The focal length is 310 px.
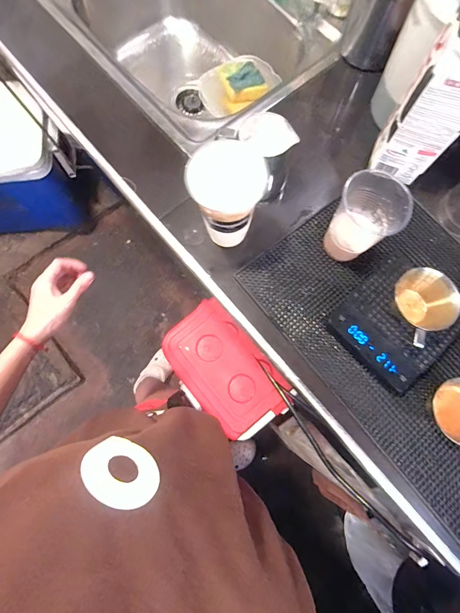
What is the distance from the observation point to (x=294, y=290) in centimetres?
43.8

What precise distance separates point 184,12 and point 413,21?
2.027ft

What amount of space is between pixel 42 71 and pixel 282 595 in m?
1.921

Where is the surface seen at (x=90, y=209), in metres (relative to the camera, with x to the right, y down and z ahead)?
(-0.619, -0.432, 1.368)

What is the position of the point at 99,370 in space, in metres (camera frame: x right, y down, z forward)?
(-0.534, 0.260, 1.261)

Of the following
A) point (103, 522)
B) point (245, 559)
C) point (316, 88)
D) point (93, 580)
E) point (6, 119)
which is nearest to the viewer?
point (93, 580)

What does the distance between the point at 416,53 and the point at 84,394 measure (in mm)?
1345

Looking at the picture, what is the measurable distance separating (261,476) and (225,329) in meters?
0.711

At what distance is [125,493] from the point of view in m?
0.192

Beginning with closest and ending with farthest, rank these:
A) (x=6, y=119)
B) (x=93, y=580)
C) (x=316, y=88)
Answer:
(x=93, y=580)
(x=316, y=88)
(x=6, y=119)

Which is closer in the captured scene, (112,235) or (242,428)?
(242,428)

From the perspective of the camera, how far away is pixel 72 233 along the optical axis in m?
1.404

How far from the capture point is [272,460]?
1.217m

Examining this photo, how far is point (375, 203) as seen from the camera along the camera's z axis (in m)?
0.392

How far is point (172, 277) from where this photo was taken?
1398 millimetres

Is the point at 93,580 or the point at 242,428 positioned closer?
the point at 93,580

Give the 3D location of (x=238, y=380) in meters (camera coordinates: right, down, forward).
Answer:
(0.023, 0.204, 0.842)

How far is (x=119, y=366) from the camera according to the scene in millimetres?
1277

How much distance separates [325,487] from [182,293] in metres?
0.901

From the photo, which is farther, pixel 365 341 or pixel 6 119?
pixel 6 119

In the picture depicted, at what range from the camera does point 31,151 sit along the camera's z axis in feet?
4.348

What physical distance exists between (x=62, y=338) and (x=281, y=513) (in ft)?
3.525

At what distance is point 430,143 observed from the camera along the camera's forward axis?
40.2cm
